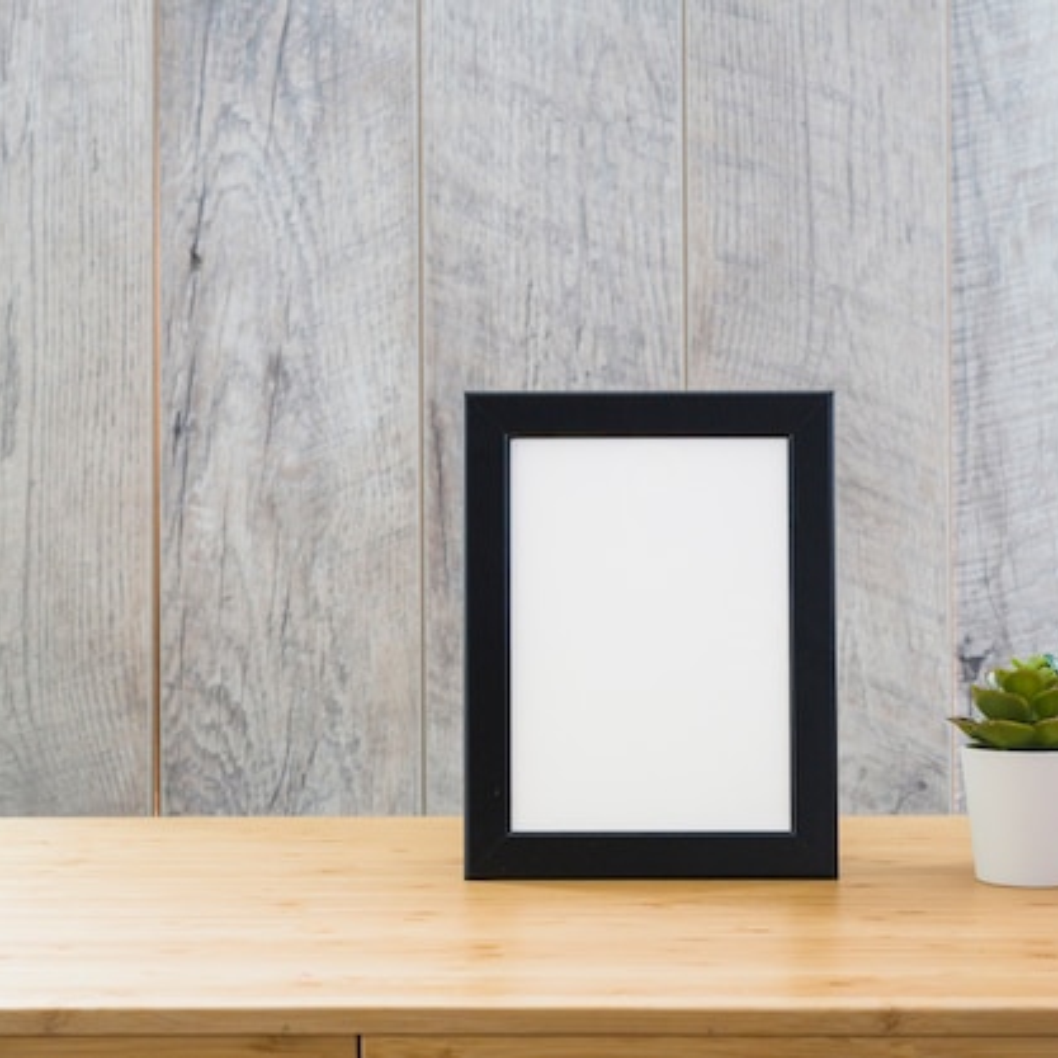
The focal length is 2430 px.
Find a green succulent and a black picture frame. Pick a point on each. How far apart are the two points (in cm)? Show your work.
Green succulent: at (1031, 709), depth ≈ 106.3 cm
Black picture frame: at (673, 731), depth ≈ 109.5 cm
Difference in the image plane ≈ 15.8 cm
Depth difference = 109.5 - 106.3 = 3.2 cm
Total distance = √(difference in the image plane² + depth difference²) = √(15.8² + 3.2²) = 16.1 cm
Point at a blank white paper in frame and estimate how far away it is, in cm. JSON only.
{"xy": [648, 635], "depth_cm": 110.2}
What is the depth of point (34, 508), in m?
1.421
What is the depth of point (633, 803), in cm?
109.1
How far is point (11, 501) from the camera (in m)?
1.420
